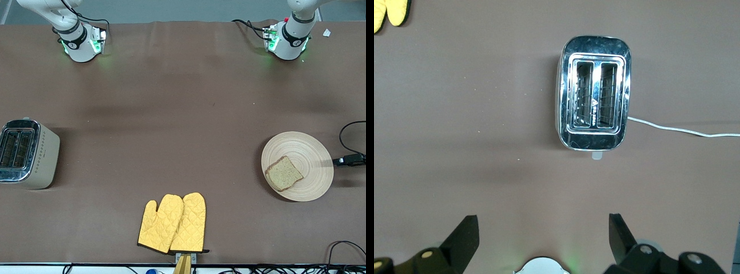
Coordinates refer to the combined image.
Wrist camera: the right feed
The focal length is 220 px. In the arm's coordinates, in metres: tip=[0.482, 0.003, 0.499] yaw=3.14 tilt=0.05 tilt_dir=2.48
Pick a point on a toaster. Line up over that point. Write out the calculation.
Toaster: at (594, 109)
Spot straight below the gripper: (546, 133)
Error right in the picture ≈ 0.107 m
Error up in the picture ≈ 0.072 m
Picture right, in the arm's axes = (cos(yaw), sin(yaw)) = (cos(3.14), sin(3.14)) = (-1.000, 0.002)
Picture up, in the arm's axes = (-sin(yaw), cos(yaw)) = (-0.002, -1.000)
Move = error right · picture right + error up · picture up = 0.107 · (-1.000, 0.002) + 0.072 · (-0.002, -1.000) = (-0.107, -0.072) m
Target = tip + move = (0.482, 0.003) + (-0.107, -0.072) = (0.375, -0.069) m
Length of the move = √((-0.107)² + (-0.072)²) = 0.129 m
Already lined up (within 0.02 m)? 0.129 ≥ 0.02, so no
